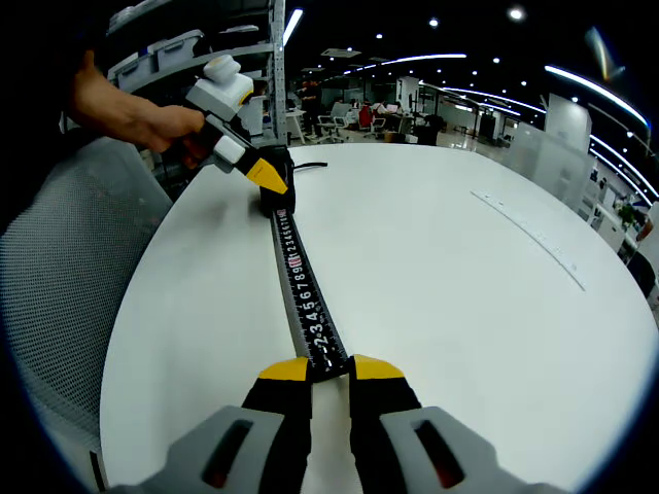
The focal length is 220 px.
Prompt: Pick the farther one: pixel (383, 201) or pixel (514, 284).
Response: Pixel (383, 201), by depth.

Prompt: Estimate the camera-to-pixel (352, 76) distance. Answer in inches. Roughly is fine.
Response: It's 183 inches away.

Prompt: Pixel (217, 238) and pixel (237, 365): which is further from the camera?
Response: I'd go with pixel (217, 238).

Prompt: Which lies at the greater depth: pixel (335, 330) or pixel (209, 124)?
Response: The farther one is pixel (209, 124).

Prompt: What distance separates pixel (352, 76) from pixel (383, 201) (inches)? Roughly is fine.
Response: Around 260 inches.

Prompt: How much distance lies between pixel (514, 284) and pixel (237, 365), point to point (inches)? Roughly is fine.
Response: I'd say 11 inches.

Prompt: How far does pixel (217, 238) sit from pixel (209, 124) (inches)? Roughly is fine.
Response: ~6 inches

